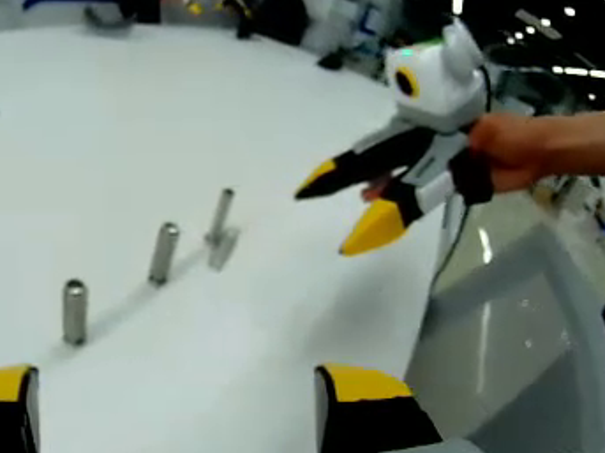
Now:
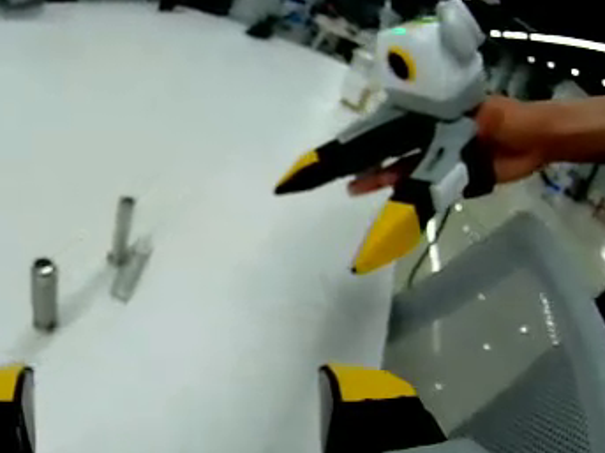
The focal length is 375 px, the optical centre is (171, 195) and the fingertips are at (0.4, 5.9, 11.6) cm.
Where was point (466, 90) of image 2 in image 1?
[464, 107]
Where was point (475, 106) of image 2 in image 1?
[471, 122]
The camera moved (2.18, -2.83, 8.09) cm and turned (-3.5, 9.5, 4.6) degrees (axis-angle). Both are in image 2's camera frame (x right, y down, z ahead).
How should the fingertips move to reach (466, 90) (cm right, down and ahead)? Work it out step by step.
In image 1: (464, 107)
Lens distortion: too large to triangulate
Depth by eye ≈ 18.7 cm
Right of the camera ≈ 19.8 cm
Down from the camera ≈ -7.0 cm
From the fingertips = (right, down, depth) - fingertips = (19.8, -7.0, 18.7) - (0.4, 5.9, 11.6) = (19.4, -12.9, 7.1) cm
Between the fingers? no
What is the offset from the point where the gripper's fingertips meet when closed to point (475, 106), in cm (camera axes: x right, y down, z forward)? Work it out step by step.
In image 1: (471, 122)
Lens distortion: too large to triangulate
Depth by eye ≈ 19.5 cm
Right of the camera ≈ 21.5 cm
Down from the camera ≈ -6.3 cm
From the fingertips = (right, down, depth) - fingertips = (21.5, -6.3, 19.5) - (0.4, 5.9, 11.6) = (21.1, -12.2, 7.9) cm
Between the fingers? no
